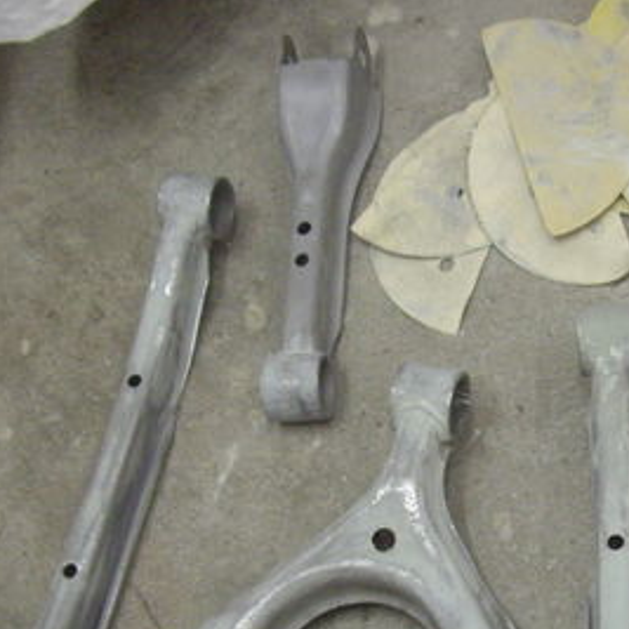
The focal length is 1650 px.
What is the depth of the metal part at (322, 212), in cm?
93.5
